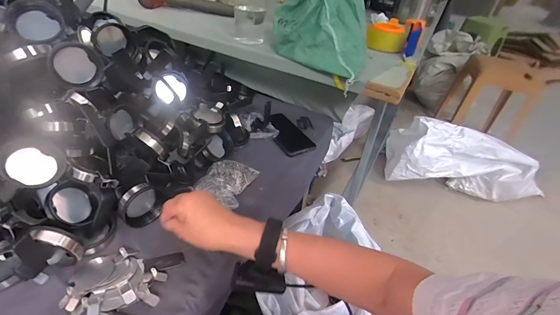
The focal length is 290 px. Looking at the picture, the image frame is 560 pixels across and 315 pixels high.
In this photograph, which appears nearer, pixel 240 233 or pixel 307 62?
pixel 240 233

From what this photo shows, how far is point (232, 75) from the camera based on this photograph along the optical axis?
2.734ft

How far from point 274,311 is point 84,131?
50.3cm

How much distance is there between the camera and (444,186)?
1354 mm

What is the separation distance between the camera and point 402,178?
128.1cm

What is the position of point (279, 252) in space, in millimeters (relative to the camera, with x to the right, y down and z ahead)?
(0, 120, 372)

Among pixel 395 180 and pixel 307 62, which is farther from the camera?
pixel 395 180

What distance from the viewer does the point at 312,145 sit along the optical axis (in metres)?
0.69

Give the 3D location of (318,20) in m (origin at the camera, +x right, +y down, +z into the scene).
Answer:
(0.072, -0.258, 0.554)

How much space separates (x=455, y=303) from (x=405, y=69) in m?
0.49

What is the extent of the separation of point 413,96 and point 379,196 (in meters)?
0.95

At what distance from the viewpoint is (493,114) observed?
70.08 inches

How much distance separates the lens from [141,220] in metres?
0.46

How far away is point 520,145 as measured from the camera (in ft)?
7.13

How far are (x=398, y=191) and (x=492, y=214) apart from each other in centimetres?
45.7

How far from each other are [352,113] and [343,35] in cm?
103.0

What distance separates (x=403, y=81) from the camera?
0.55m

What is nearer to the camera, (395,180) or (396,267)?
(396,267)

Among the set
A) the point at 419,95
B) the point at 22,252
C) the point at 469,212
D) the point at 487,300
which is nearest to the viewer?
the point at 487,300

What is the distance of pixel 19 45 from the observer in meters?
0.42

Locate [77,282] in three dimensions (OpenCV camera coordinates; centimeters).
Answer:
(-27.0, 16.6, 39.0)

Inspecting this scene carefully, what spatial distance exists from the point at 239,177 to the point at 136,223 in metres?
0.19

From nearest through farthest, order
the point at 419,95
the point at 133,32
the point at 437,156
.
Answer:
the point at 133,32 < the point at 437,156 < the point at 419,95
